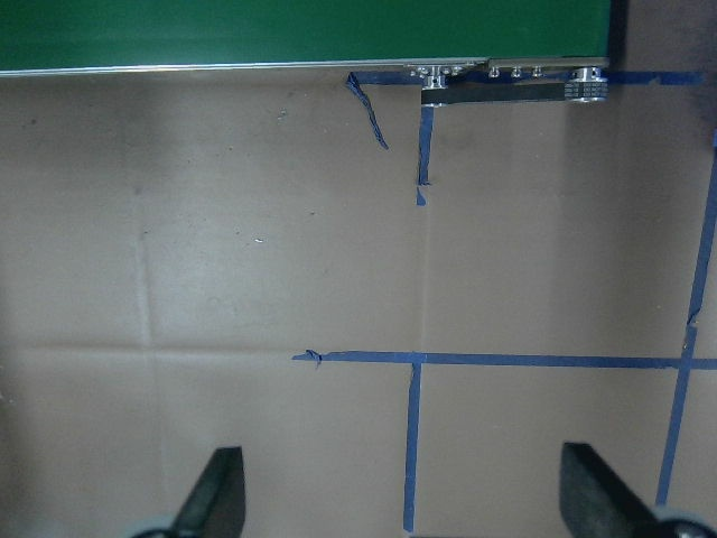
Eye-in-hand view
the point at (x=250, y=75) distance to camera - 0.423 meters
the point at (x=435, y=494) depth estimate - 0.507 meters
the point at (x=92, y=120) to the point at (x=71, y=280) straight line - 0.145 meters
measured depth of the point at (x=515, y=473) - 0.498 meters
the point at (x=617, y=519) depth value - 0.112 meters
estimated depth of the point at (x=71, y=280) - 0.472 meters
